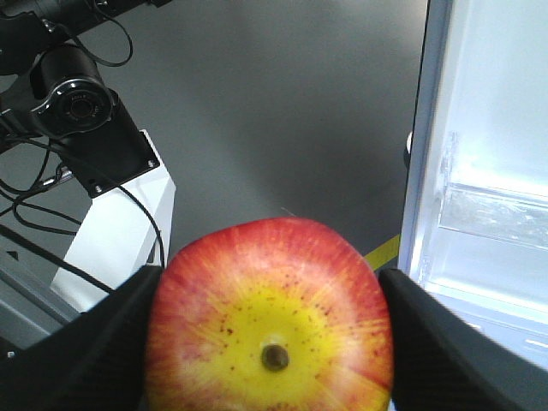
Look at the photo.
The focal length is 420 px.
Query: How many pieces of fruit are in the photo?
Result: There is one piece of fruit.
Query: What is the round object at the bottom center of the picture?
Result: An apple
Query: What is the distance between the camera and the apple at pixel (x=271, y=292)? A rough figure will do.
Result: 95 millimetres
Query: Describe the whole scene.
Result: A red and yellow apple is held up close to the camera between dark gripper fingers. Behind it is a plain grey surface, with black robotic equipment and cables on the left. On the right is a white and clear bin-like structure with a grey edge.
